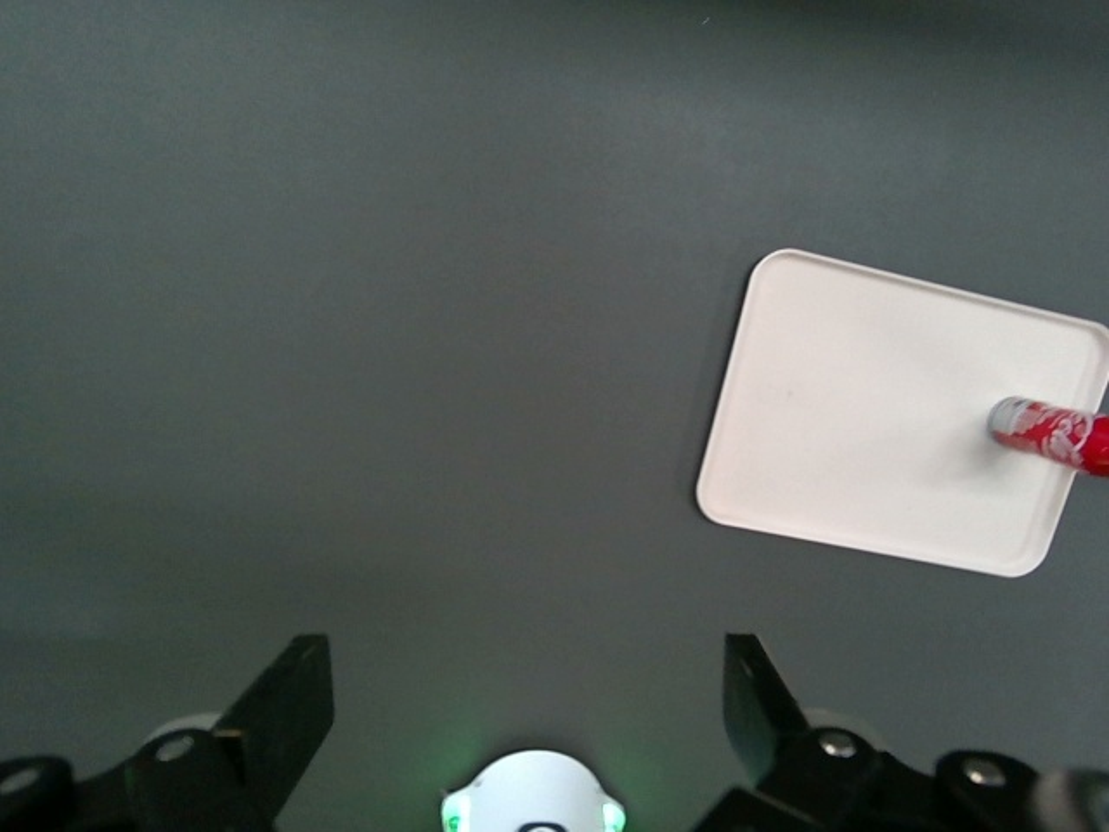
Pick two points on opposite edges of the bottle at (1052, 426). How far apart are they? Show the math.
Real span: about 4.6 cm
Endpoints: (1046, 457), (1057, 406)
Apparent span = sqrt((1057 - 1046)^2 + (457 - 406)^2) = 52 px
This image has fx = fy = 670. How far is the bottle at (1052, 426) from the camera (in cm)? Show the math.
Depth = focal length * real span / apparent span = 670 * 4.6 / 52 = 59.3 cm
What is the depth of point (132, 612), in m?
0.608
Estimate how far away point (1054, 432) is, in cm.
56.8
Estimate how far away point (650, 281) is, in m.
0.596
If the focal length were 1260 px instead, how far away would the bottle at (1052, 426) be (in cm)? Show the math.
Depth = focal length * real span / apparent span = 1260 * 4.6 / 52 = 111.5 cm
